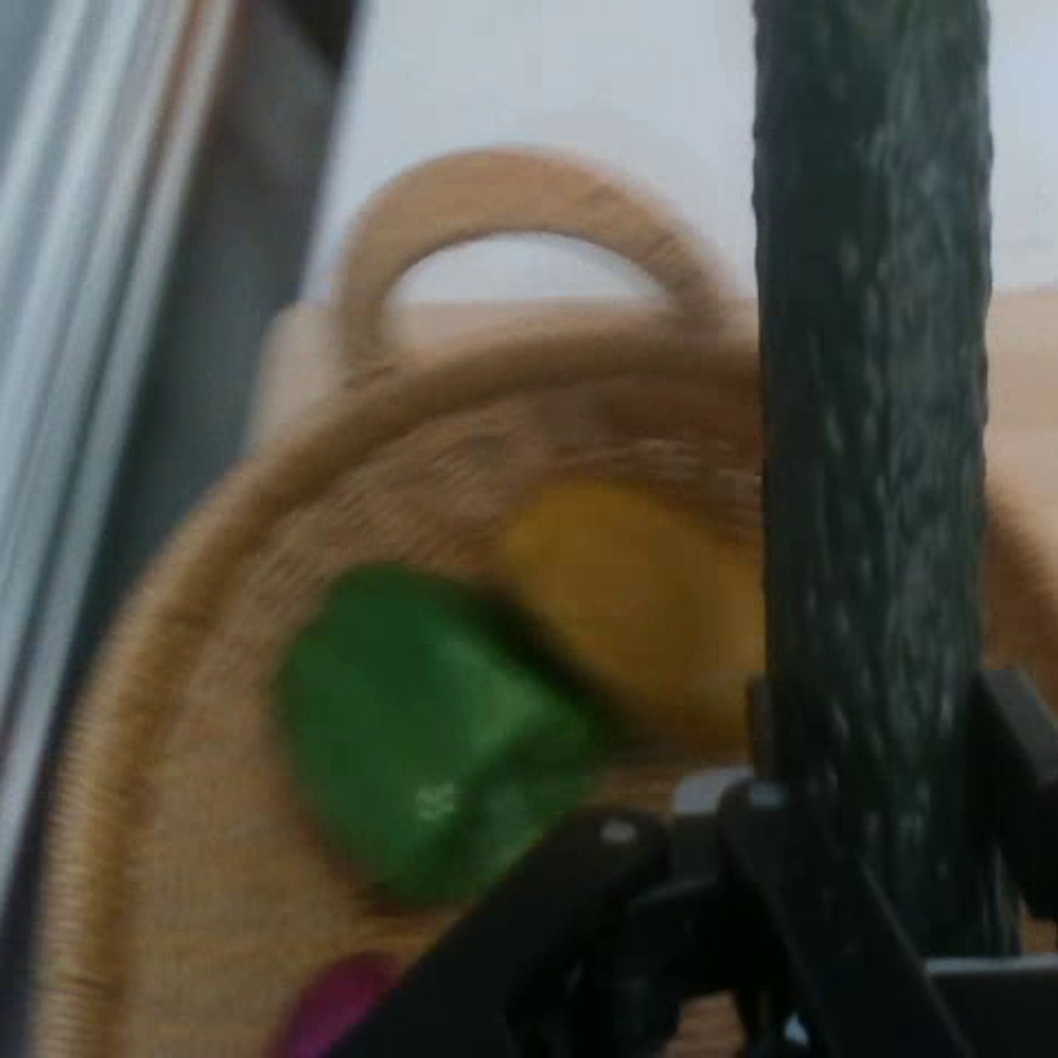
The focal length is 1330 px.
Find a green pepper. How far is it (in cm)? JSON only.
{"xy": [439, 748], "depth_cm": 35.4}
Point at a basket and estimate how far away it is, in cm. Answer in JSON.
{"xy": [199, 902], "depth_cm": 38.1}
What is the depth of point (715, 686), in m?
0.35
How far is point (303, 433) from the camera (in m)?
0.38
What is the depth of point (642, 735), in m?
0.37
